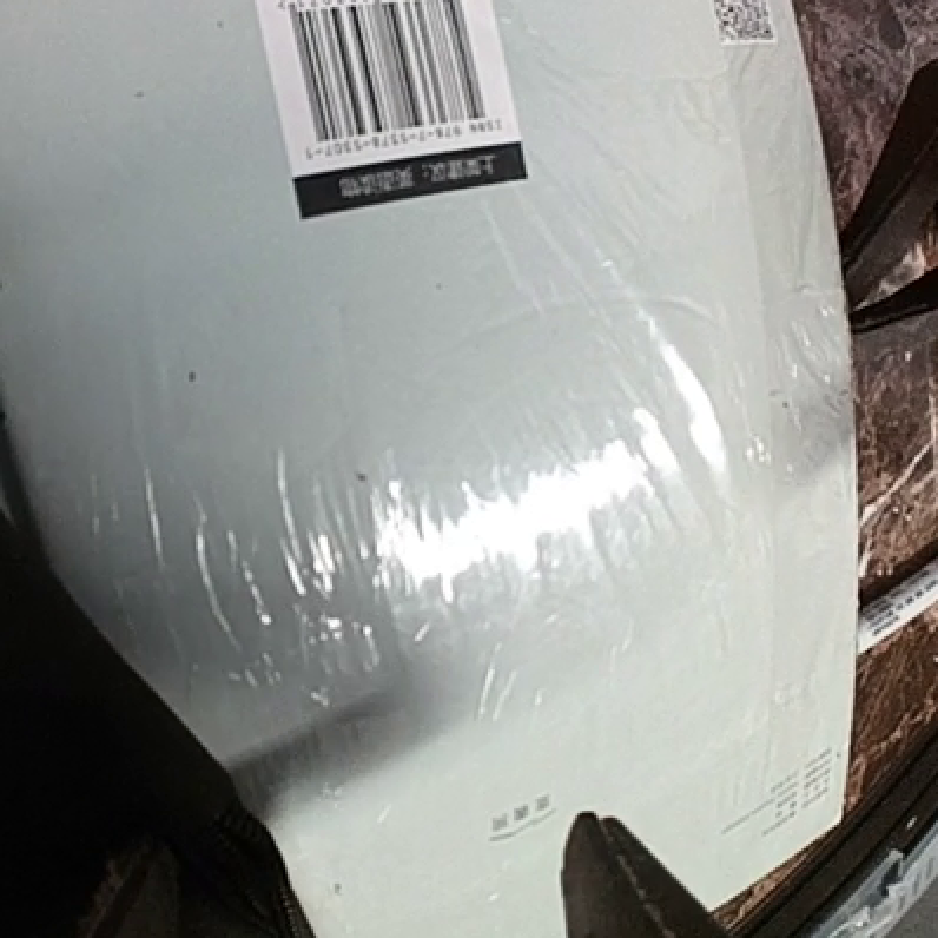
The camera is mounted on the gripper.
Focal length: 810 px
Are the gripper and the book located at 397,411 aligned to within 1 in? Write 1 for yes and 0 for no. 0
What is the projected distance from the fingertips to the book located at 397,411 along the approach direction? 1.3 in from the fingertips.
